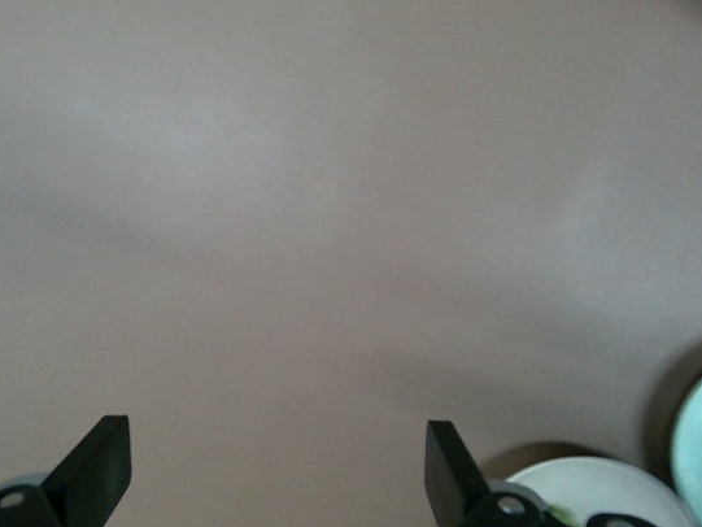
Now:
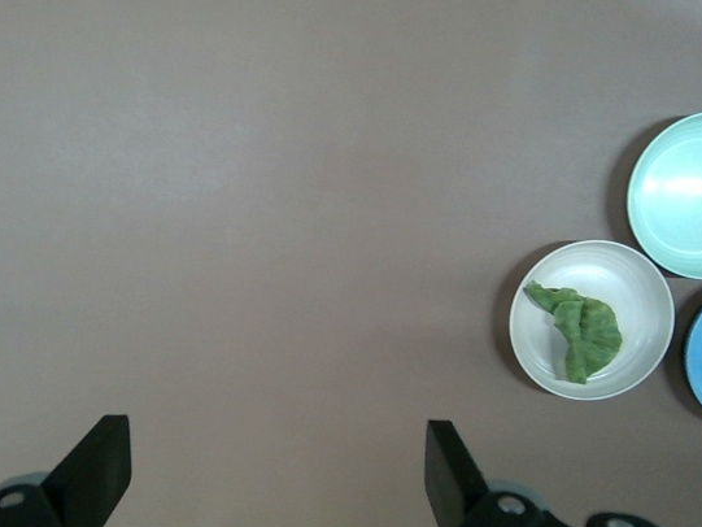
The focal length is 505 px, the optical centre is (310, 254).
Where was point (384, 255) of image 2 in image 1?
[329, 388]
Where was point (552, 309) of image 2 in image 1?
out of view
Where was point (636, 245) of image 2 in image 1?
[671, 478]
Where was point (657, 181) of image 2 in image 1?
out of view
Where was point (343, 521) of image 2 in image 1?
out of view
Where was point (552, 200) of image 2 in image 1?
[571, 384]
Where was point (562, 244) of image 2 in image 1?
[568, 445]
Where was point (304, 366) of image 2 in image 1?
[191, 493]
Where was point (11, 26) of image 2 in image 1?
out of view
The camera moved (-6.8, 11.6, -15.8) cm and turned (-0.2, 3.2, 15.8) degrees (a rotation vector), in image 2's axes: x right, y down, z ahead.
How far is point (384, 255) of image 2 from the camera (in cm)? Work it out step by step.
Same point in image 1: (329, 388)
Lens distortion: small
With the camera's turn undone = (329, 388) rotated by (0.2, -3.2, -15.8) degrees = (337, 379)
Parallax in y = 379 - 255 = 124 px
Pixels from centre = 379 - 254 = 125 px
Depth = (focal length × move down - pixels from centre × move ahead) / parallax = (505 × 11.6 - 125 × (-15.8)) / 124 = (5858 - (-1975)) / 124 = 7833 / 124 = 63.2 cm
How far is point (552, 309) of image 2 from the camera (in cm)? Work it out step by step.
Same point in image 1: out of view, so can't triangulate
Depth by eye ≈ 61.7 cm
